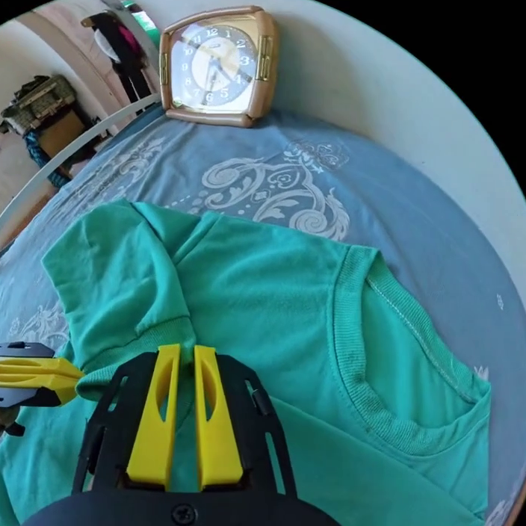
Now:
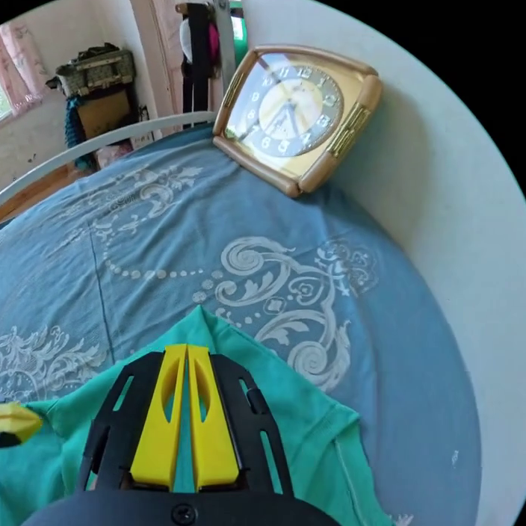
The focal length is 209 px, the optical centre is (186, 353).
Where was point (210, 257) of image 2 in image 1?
[193, 185]
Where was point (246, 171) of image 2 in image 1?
[203, 124]
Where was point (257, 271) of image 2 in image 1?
[236, 180]
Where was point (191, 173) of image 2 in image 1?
[157, 143]
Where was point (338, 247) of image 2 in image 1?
[300, 145]
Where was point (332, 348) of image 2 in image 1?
[327, 210]
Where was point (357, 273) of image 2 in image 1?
[327, 158]
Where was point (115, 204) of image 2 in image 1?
[101, 186]
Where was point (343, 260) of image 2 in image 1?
[308, 151]
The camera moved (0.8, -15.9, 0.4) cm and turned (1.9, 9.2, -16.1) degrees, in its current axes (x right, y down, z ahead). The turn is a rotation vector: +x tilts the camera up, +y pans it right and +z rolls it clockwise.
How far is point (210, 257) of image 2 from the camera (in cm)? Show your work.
Same point in image 1: (193, 185)
Lens distortion: too large to triangulate
Depth: about 39.6 cm
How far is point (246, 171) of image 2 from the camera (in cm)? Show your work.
Same point in image 1: (203, 124)
Lens distortion: too large to triangulate
Depth: about 49.3 cm
